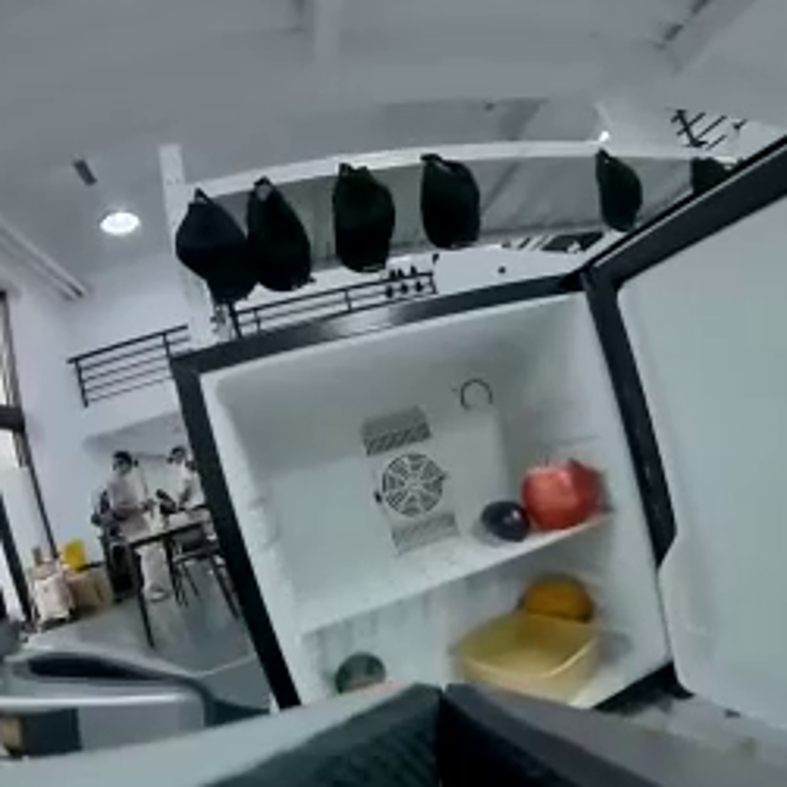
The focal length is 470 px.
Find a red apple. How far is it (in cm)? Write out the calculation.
Location: (559, 496)
Edges: (522, 495), (600, 495)
Size in pixels = 600 - 522 = 78 px
Physical size ≈ 8.4 cm
Depth = focal length × physical size / size in pixels = 470 × 8.4 / 78 = 50.6 cm
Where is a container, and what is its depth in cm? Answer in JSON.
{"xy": [547, 656], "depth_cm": 55.3}
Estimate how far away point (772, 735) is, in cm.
36.6
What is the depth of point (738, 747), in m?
0.37
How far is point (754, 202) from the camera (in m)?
0.27
